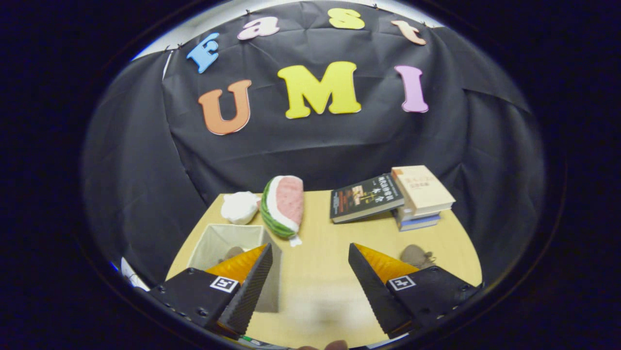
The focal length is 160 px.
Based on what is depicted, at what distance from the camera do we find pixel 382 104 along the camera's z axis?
0.620m

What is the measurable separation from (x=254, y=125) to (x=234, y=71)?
1.324 feet

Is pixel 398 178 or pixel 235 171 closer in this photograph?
pixel 398 178

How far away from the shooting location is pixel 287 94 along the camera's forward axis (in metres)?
0.625

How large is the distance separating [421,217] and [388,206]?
145mm

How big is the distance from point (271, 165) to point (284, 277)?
62.8cm

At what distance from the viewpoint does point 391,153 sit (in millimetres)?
746

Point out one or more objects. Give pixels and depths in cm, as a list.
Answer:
- white plush [240, 207]: 54.4 cm
- dark book [365, 198]: 53.0 cm
- wooden table [320, 233]: 50.8 cm
- open-topped grey fabric storage box [220, 240]: 40.5 cm
- watermelon-slice plush [284, 205]: 49.2 cm

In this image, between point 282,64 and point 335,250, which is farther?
point 282,64

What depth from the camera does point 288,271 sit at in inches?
14.68

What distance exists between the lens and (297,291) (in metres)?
0.305

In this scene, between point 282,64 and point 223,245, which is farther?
point 282,64

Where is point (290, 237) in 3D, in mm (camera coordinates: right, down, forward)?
(-84, 237, 495)

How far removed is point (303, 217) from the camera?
59.6cm

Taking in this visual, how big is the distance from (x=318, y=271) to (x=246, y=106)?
852 mm

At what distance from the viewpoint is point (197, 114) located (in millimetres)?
659

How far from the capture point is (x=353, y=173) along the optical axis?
81.6cm

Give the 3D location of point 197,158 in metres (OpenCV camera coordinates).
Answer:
(-0.778, -0.142, 0.809)
